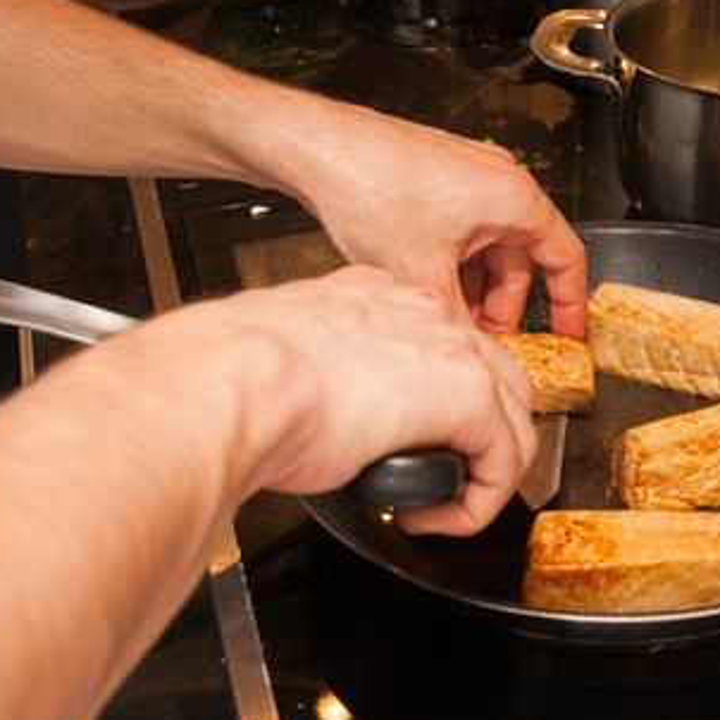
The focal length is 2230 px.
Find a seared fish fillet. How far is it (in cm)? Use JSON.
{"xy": [647, 561], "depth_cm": 96.1}
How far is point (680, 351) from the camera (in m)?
1.095
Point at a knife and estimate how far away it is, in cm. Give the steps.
Location: (547, 461)
Opposite edges: (535, 509), (556, 413)
Span in the image = sqrt((556 - 535)**2 + (509 - 413)**2) = 98 px
Actual span ~ 4.6 cm
Distance = focal length * actual span / span in the image = 2230 * 4.6 / 98 = 104.7 cm
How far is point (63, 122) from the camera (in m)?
1.063
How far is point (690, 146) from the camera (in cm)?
114.9
